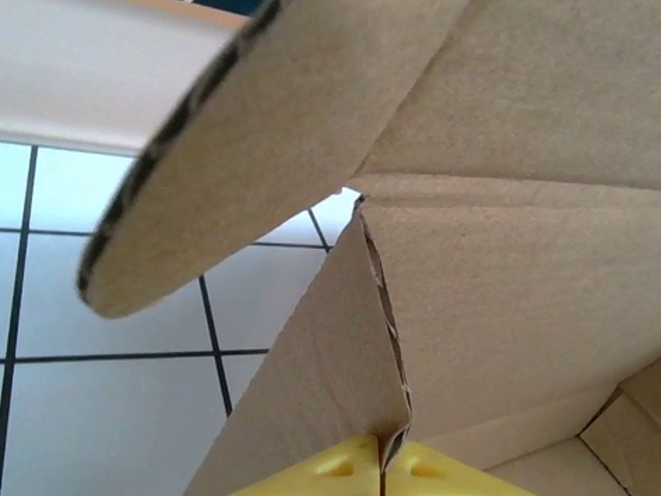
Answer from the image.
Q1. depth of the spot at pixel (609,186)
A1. About 5.0 inches from the camera.

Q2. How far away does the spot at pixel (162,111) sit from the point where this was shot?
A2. 18.2 inches, roughly.

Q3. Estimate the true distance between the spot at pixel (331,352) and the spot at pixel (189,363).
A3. Roughly 8.4 inches.

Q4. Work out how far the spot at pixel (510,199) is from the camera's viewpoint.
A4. Roughly 4.6 inches from the viewpoint.

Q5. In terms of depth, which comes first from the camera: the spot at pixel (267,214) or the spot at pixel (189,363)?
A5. Looks like the spot at pixel (267,214).

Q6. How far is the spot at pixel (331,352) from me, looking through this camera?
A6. Somewhere near 4.3 inches.

